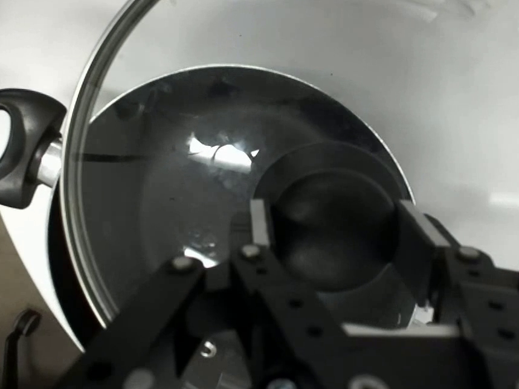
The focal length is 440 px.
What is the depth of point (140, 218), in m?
0.239
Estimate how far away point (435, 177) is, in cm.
36.4
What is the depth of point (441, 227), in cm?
14.6
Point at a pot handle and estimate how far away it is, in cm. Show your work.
Pixel: (18, 156)
Endpoints: (3, 205), (14, 88)
Apparent size = sqrt((14 - 3)^2 + (205 - 88)^2) = 118 px
Physical size ≈ 8.0 cm
Distance = focal length * physical size / apparent size = 440 * 8.0 / 118 = 29.8 cm
